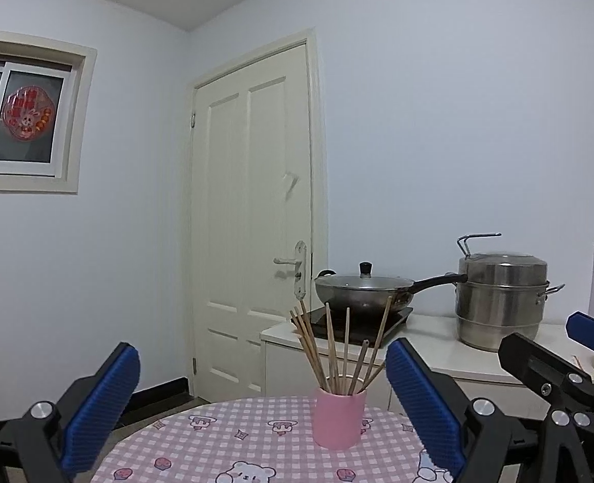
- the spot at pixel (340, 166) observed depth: 127.1 centimeters
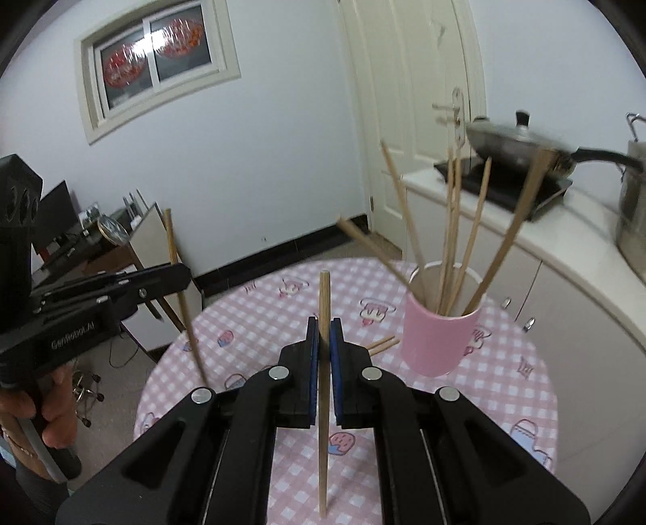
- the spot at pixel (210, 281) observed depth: 165.4 centimeters
